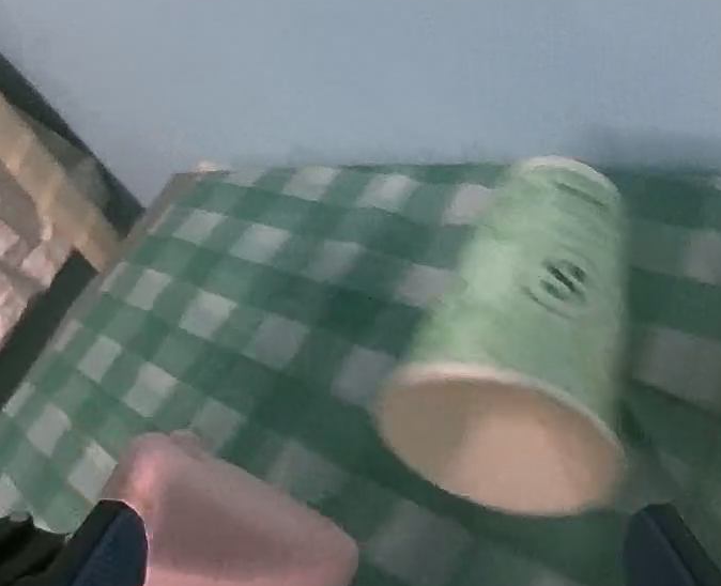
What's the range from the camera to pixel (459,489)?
24.6 cm
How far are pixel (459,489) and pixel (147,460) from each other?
14.0 cm
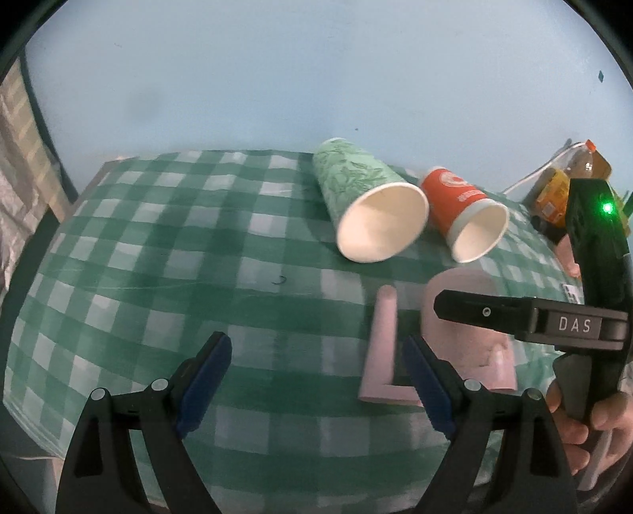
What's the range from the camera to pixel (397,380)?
16.1 cm
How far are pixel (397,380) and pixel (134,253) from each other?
25.5 cm
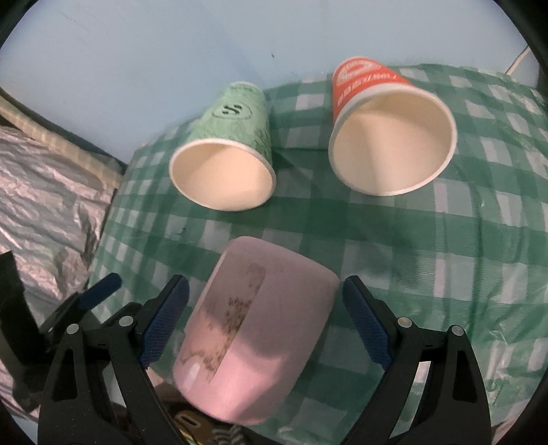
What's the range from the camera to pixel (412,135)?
12.2 cm
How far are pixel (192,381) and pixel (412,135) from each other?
21.2 cm
